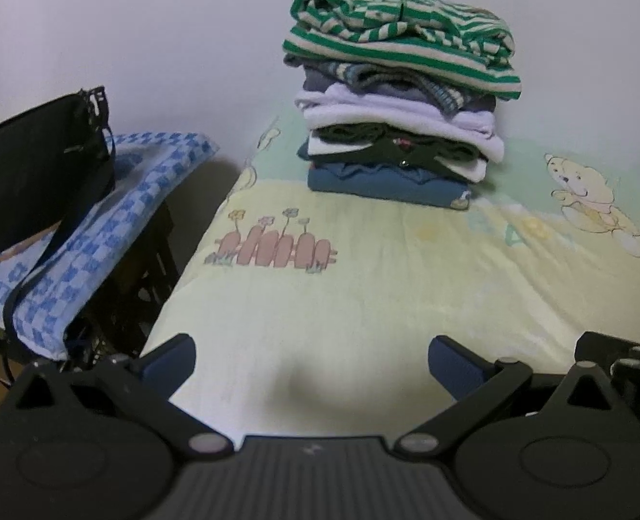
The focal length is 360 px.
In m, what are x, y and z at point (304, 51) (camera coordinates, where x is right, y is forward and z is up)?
(-0.016, 0.324, 0.213)

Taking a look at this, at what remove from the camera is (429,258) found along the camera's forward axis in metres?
0.35

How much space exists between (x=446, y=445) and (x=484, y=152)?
37.2 cm

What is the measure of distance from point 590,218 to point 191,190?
729mm

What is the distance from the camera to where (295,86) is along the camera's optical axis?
553mm

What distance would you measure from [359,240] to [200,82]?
433 millimetres

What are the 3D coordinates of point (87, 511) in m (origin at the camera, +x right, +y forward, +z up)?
(-0.035, 0.036, -0.039)

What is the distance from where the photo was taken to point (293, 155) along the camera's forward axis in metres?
0.49

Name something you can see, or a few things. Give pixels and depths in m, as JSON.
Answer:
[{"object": "black shoulder bag", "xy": [29, 171], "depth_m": 0.330}, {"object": "blue checked cloth", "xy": [111, 219], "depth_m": 0.401}]

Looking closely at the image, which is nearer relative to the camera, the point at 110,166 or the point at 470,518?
the point at 470,518

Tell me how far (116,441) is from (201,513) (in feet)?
0.08

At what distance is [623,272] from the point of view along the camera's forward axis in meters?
0.34

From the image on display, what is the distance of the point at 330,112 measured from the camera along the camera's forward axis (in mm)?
346

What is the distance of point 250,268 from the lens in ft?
1.09

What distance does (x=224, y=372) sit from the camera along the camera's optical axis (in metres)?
0.26

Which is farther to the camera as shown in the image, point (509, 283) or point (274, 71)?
point (274, 71)

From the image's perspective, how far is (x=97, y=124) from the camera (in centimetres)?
37.6

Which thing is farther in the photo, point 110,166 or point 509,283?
point 110,166
